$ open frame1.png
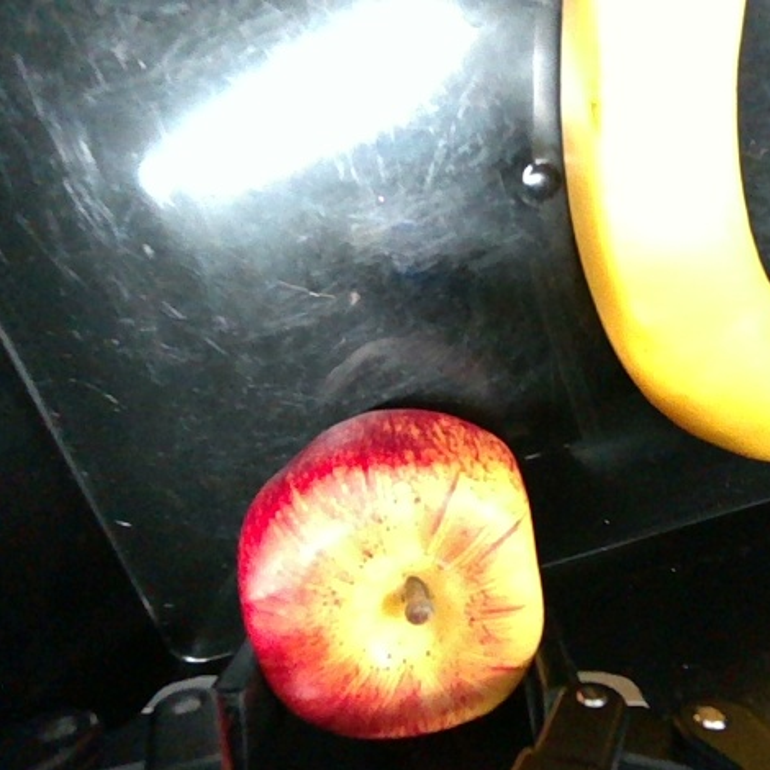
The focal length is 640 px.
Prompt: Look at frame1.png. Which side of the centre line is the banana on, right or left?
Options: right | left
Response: right

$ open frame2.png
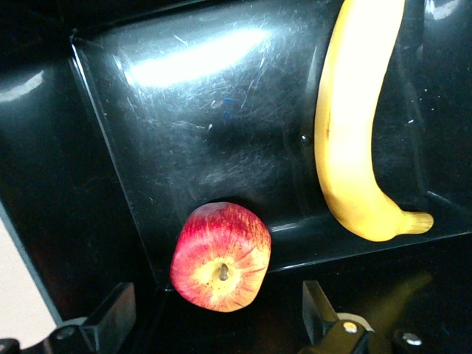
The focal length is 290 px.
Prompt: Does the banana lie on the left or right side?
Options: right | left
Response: right

